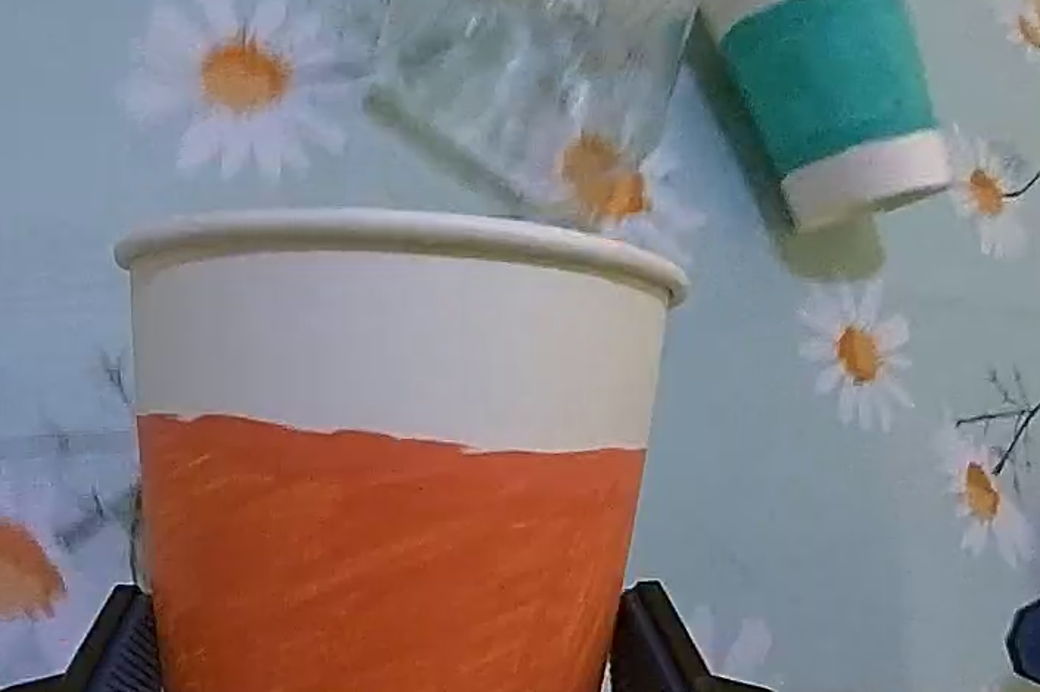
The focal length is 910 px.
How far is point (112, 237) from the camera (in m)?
0.203
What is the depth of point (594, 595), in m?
0.099
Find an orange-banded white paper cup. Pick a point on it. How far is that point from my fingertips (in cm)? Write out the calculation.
Where the fingertips would meet: at (392, 612), depth ≈ 13.1 cm
Orange-banded white paper cup: at (392, 423), depth ≈ 8.8 cm
Forward = object depth - fingertip depth = 8.8 - 13.1 = -4.3 cm
Right of the fingertips ≈ 0.0 cm
Down from the fingertips ≈ -3.0 cm
Total distance = √(forward² + right² + down²) = √((-4.3)² + 0.0² + (-3.0)²) = 5.2 cm
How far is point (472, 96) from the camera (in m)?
0.243
